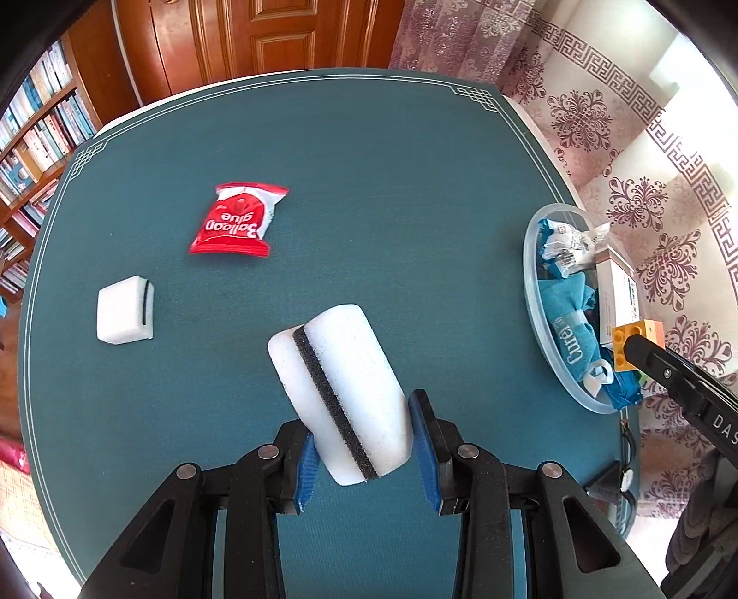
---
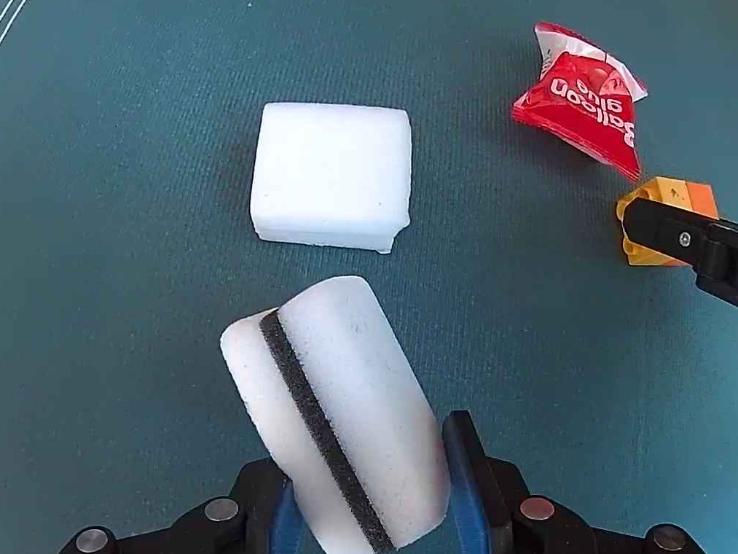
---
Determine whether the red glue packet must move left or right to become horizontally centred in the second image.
left

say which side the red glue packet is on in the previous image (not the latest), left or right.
left

